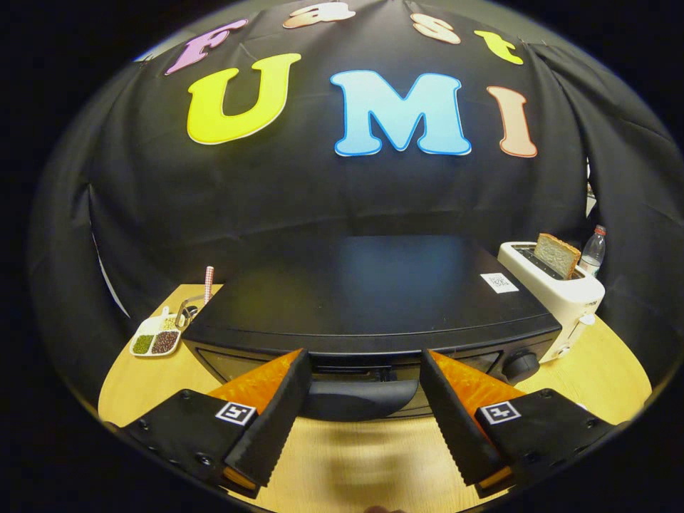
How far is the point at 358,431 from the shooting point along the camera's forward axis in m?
0.210

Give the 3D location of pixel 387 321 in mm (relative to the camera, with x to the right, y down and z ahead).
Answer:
(32, 55, 162)

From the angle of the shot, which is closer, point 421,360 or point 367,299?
point 421,360

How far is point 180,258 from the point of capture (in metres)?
0.567

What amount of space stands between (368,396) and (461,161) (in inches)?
25.34

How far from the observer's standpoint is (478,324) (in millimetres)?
144

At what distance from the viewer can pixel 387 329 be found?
154 millimetres

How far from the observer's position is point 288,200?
54.2cm

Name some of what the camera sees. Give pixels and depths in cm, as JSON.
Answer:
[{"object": "oven", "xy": [370, 299], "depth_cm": 19.1}]

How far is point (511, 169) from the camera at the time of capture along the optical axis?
1.743ft

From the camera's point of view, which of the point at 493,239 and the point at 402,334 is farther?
the point at 493,239

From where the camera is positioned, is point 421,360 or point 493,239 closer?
point 421,360

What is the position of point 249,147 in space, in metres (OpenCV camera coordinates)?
(-0.234, -0.307, 0.483)

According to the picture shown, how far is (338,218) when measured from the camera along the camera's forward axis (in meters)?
0.566

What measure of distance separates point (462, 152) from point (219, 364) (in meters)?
0.704

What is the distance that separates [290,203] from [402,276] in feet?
1.333

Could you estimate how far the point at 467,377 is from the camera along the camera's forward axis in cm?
8.9

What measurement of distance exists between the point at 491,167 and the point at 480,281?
1.804 ft
